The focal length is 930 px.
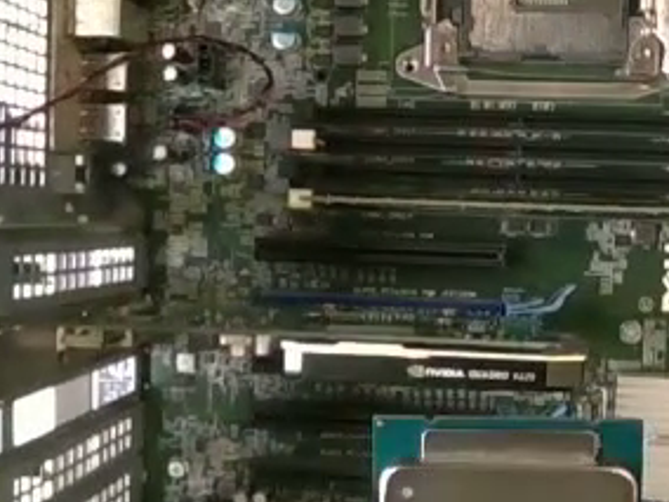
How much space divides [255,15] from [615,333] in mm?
174

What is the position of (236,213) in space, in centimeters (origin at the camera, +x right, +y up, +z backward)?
(-3.5, 1.4, -34.9)

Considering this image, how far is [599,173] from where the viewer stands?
1.056 feet

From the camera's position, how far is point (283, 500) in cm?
34.6

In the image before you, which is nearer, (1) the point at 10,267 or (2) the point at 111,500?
(1) the point at 10,267

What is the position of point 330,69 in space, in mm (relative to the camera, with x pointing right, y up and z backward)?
(-1, 66, -340)

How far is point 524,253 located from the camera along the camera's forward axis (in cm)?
33.1

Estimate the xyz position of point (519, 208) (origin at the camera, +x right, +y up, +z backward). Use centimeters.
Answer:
(6.5, 1.5, -32.4)

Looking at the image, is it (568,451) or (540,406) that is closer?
(568,451)

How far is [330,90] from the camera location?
341 millimetres

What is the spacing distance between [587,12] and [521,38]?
0.081ft

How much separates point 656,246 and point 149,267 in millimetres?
186

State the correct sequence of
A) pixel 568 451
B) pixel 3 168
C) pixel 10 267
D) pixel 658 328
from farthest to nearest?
pixel 658 328
pixel 3 168
pixel 10 267
pixel 568 451

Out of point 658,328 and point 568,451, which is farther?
point 658,328

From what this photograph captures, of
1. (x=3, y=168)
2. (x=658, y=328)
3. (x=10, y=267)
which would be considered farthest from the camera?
(x=658, y=328)

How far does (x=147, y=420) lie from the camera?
1.177 feet

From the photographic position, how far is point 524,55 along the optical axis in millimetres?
325

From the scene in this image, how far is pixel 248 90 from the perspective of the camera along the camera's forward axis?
34.6cm

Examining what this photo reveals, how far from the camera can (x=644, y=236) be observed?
1.057 ft

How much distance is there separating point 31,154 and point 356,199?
107 mm

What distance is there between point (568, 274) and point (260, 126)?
124 millimetres

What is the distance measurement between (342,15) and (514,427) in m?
0.212

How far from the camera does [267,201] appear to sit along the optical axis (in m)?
0.347
